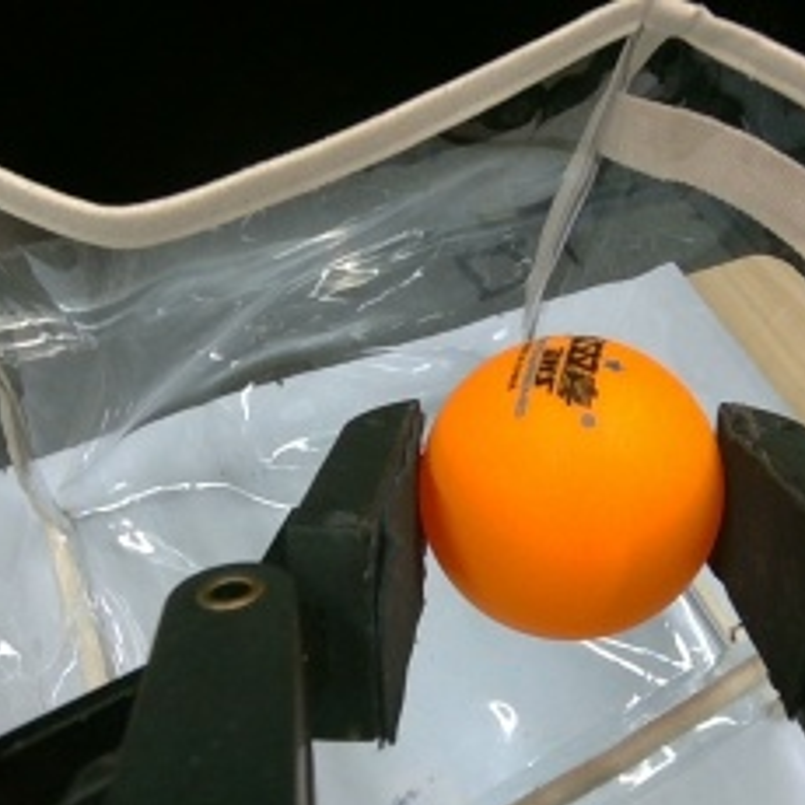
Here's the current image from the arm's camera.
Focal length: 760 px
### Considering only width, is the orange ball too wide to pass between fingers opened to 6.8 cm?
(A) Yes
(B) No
(B) No

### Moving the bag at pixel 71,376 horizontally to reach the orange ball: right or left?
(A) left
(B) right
(B) right

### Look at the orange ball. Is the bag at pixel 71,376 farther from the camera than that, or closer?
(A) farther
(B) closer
(A) farther

